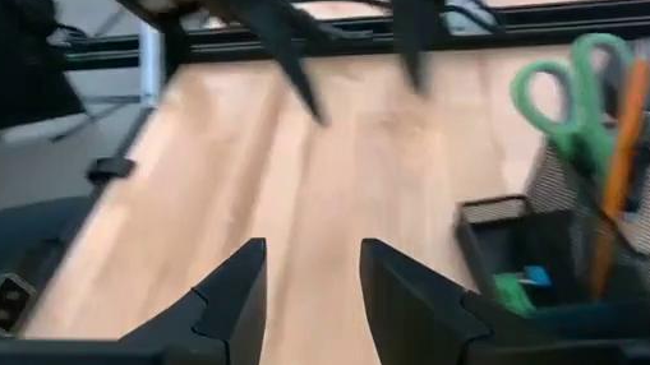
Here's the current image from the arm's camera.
**What forward distance along the approach axis separates the fingertips from the orange pencil at column 625, row 132, in inches?**
Approx. 5.4 inches

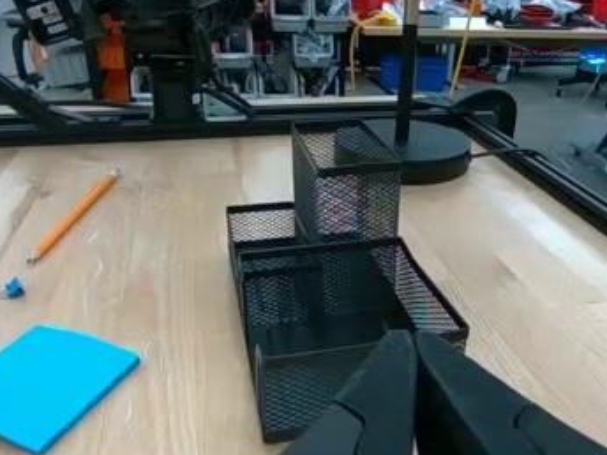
**What forward distance along the approach axis separates the fingertips from the tiny binder clip at column 4, row 293, in inches?**
Approx. 10.0 inches

